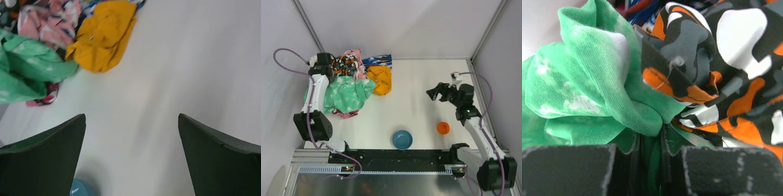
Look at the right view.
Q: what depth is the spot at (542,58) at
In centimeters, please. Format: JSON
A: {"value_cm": 9.4}
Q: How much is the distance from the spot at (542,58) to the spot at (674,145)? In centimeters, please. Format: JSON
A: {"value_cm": 9.2}
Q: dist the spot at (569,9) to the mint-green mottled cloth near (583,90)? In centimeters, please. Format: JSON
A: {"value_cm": 4.3}
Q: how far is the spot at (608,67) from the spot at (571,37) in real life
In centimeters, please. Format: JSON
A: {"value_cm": 2.1}
